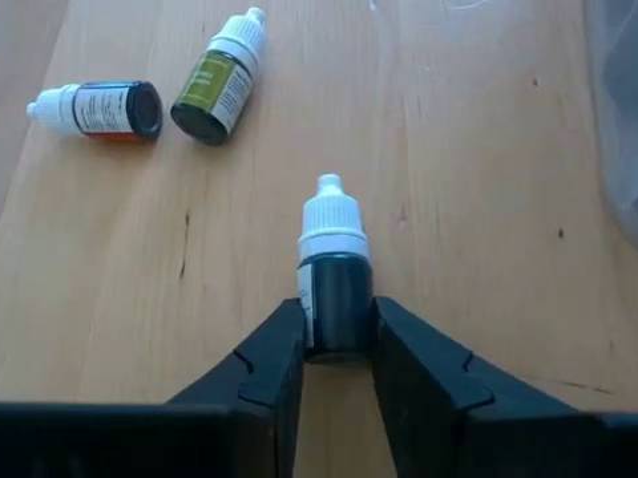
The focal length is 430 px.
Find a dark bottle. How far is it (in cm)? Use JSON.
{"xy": [335, 270], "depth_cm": 9.3}
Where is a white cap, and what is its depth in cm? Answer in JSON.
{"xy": [331, 225], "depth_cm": 9.9}
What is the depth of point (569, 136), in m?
0.104
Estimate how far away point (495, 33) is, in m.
0.118
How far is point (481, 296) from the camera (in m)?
0.097
